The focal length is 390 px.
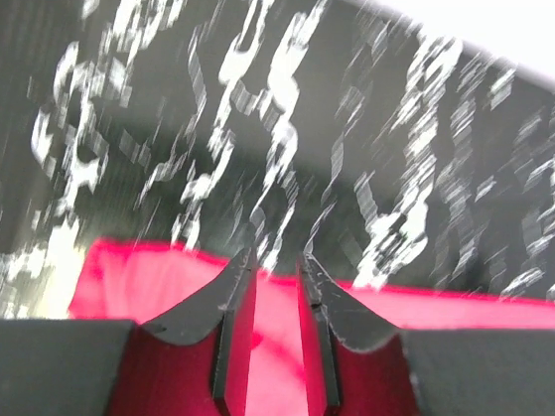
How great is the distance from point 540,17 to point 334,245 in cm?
32.0

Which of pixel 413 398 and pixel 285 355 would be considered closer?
pixel 413 398

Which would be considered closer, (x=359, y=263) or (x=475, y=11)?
(x=359, y=263)

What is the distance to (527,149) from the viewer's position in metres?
0.393

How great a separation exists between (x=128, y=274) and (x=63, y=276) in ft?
0.152

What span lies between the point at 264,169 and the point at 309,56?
10.5 cm

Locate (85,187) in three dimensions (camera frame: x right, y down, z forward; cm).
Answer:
(-14.0, -1.5, 28.3)

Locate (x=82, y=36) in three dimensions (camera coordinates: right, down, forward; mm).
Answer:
(-142, -126, 283)

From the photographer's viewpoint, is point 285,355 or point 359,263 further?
point 359,263

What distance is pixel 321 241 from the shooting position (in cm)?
33.2

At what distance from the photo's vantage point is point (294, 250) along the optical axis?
1.067ft

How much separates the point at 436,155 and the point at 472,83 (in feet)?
0.273

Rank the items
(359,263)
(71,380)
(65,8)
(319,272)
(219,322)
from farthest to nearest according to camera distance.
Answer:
(359,263) → (65,8) → (319,272) → (219,322) → (71,380)

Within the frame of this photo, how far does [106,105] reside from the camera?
0.287m

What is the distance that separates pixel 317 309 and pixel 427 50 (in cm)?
34.8

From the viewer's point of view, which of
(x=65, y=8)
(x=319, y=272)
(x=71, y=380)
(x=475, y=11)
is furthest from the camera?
(x=475, y=11)

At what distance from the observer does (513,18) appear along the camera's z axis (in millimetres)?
381

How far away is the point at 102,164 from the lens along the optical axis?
0.287 meters

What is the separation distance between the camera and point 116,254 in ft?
0.939

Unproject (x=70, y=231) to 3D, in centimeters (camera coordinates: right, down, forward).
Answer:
(-15.0, 1.7, 28.0)

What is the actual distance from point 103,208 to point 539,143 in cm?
42.2

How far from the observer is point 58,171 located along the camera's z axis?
0.278 m

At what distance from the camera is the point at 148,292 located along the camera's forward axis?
281 mm
